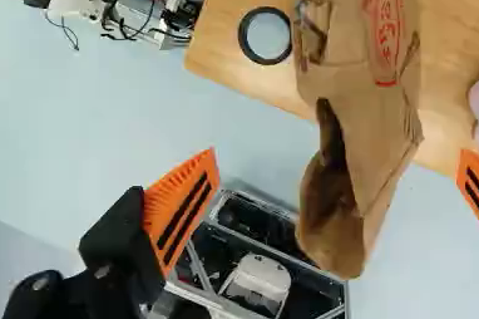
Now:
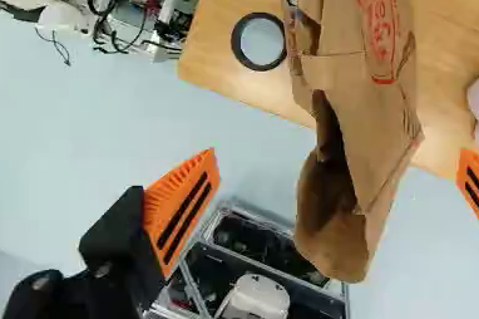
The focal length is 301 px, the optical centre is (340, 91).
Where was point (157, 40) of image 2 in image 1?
[164, 28]
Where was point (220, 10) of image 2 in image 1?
[227, 4]
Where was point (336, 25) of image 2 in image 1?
[342, 36]
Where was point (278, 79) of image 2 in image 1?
[284, 74]
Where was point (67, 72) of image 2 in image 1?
[75, 59]
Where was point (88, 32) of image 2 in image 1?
[96, 18]
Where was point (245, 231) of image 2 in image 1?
[248, 213]
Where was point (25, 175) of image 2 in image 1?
[34, 155]
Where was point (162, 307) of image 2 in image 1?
[166, 287]
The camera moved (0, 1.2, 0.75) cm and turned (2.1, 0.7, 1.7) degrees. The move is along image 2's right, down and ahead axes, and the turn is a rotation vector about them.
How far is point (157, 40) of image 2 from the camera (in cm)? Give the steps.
In image 1: (164, 28)
Lens distortion: small
Corrected for the turn = (164, 28) rotated by (-2.1, -0.7, -1.7) degrees = (159, 44)
Parallax in y = 44 - 40 = 4 px, too small to triangulate
Depth ≈ 79.3 cm
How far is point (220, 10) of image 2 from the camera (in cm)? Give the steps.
In image 1: (227, 4)
Lens distortion: small
Corrected for the turn = (227, 4) rotated by (-2.1, -0.7, -1.7) degrees = (222, 19)
Parallax in y = 19 - 10 = 9 px, too small to triangulate
Depth ≈ 48.1 cm
